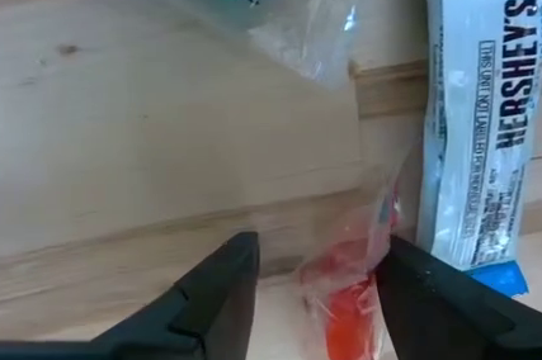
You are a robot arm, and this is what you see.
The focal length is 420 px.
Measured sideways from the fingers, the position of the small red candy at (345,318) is 5 mm right.
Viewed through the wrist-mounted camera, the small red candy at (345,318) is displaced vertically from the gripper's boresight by 15 mm down.
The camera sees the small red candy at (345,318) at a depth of 109 mm.
